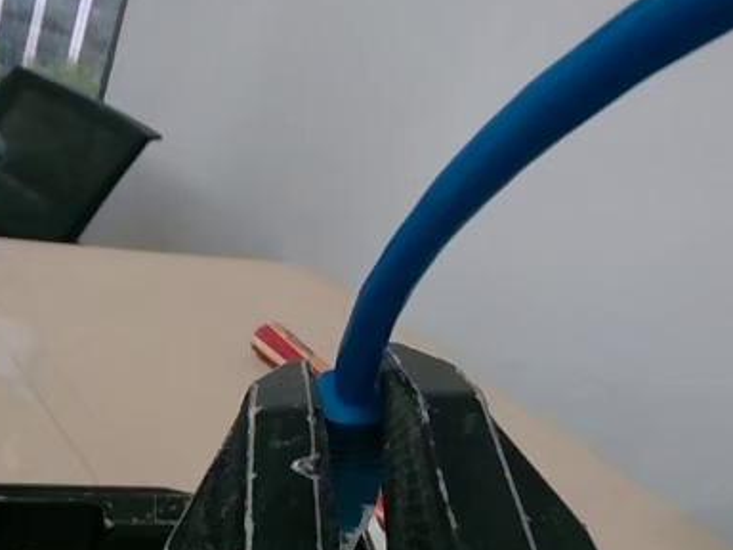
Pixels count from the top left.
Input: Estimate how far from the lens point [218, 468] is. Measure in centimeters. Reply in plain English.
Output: From the lens, point [218, 468] is about 7 centimeters away.
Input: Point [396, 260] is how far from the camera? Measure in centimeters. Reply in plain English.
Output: From where the picture was taken, point [396, 260] is about 8 centimeters away.
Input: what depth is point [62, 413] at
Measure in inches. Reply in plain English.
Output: The distance between the lens and point [62, 413] is 16 inches.
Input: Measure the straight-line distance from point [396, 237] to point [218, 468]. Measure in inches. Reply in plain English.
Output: Straight-line distance, point [396, 237] to point [218, 468]: 1 inch.
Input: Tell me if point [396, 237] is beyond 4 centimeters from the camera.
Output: yep
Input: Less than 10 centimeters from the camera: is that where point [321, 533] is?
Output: yep
